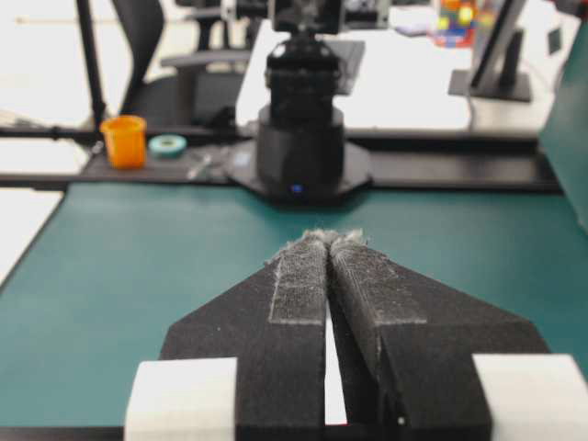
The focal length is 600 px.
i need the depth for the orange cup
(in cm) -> 82.8
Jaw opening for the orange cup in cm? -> 5.5
